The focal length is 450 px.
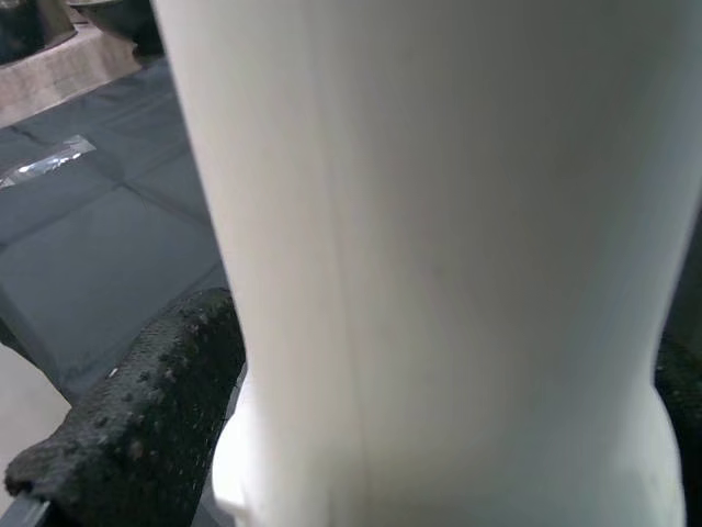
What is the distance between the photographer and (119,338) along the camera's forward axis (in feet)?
0.92

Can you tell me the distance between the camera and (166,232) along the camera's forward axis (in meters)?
0.35

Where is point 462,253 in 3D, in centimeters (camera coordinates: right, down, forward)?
(1.3, -0.1, 5.3)

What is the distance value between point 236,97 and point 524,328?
0.05 meters

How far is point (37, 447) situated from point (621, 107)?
0.09 metres

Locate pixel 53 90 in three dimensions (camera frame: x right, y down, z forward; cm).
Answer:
(-68.8, -39.0, 101.9)

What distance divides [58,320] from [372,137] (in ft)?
1.09

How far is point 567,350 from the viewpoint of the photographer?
0.198 feet

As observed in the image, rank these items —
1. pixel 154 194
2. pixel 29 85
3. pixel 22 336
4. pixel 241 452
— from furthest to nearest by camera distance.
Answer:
pixel 29 85, pixel 154 194, pixel 22 336, pixel 241 452

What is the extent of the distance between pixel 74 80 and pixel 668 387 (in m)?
1.28

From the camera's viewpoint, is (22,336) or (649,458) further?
(22,336)

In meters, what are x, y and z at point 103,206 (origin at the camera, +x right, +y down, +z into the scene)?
(-0.225, -0.048, 0.400)

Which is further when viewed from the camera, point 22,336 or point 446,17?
point 22,336

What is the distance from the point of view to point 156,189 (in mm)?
406

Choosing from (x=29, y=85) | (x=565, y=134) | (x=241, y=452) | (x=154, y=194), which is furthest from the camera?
(x=29, y=85)

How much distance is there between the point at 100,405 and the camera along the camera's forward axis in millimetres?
57

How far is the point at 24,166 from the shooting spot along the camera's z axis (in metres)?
0.50

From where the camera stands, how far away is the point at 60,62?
40.14 inches

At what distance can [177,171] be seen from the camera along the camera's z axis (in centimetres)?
42.5

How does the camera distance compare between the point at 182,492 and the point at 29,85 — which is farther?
the point at 29,85

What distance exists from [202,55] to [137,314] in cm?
26.3

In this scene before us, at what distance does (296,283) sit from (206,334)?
0.96 inches

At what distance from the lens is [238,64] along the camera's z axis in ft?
0.21
